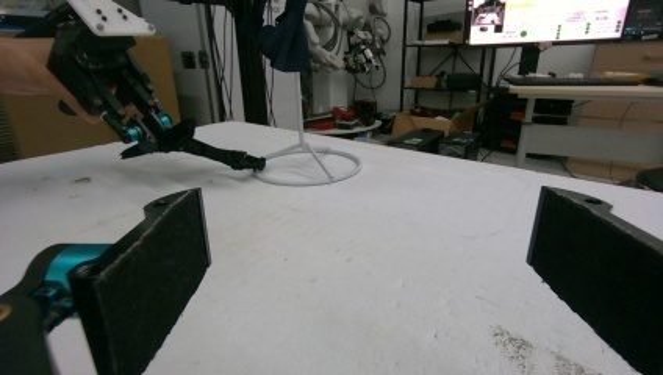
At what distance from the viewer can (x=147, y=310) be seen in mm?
67

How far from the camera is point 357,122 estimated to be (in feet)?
10.158

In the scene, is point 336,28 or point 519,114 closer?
point 519,114

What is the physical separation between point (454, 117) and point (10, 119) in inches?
99.01

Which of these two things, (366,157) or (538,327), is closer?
(538,327)

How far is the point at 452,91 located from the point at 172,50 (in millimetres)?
2198

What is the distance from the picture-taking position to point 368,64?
2985 millimetres

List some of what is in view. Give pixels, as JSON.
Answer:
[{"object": "ring", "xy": [308, 167]}]

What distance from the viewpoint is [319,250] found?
0.827ft

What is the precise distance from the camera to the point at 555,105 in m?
2.270

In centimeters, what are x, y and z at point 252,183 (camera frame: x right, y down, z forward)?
(-8.9, -0.3, 38.3)

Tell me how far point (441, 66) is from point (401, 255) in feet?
10.757

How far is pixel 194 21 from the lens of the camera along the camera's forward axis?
206.6cm

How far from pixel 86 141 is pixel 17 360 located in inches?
83.13

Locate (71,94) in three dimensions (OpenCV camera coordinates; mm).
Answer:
(-257, -91, 333)

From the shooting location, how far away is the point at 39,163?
0.474 m

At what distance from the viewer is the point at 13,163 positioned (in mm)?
477

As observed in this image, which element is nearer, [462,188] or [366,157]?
[462,188]
